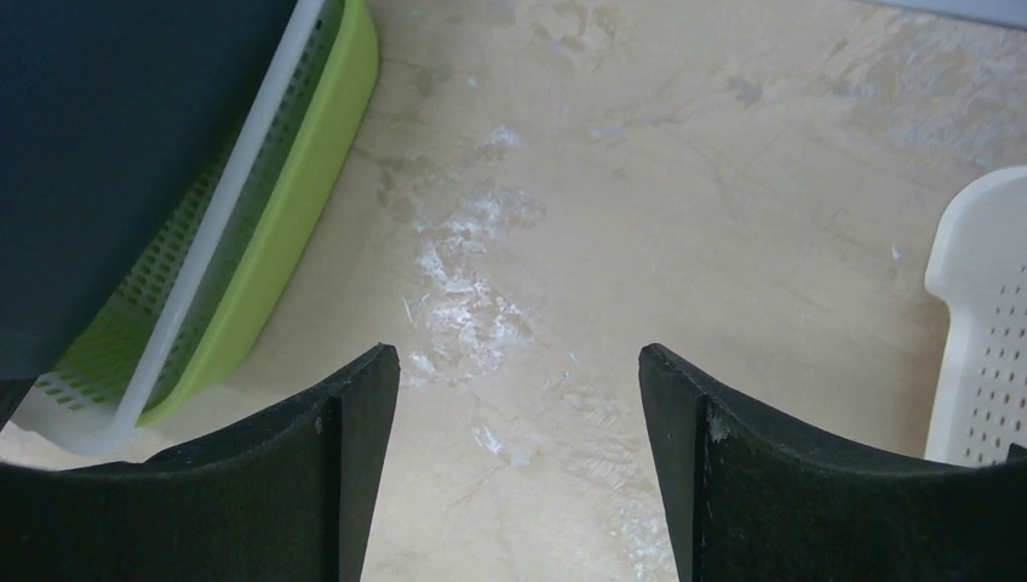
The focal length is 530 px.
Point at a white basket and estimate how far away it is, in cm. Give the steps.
Location: (84, 405)
Endpoints: (62, 446), (319, 72)
Span in the image = √((319 - 62)² + (446 - 72)²) = 454 px
Real span ≈ 27.0 cm
Depth = focal length × real span / span in the image = 530 × 27.0 / 454 = 31.5 cm
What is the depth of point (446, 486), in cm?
37.3
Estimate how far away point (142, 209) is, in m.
0.271
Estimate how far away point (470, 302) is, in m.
0.371
